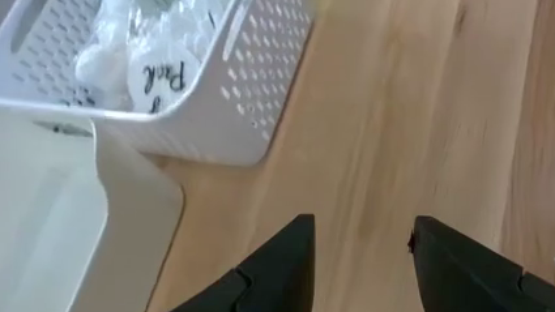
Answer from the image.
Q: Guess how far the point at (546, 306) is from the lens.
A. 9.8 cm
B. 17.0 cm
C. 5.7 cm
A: C
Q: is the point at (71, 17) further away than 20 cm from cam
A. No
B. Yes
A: B
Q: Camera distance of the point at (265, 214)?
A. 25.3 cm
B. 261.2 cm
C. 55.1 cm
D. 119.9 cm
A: A
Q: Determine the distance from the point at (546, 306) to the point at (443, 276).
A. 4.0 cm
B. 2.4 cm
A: B
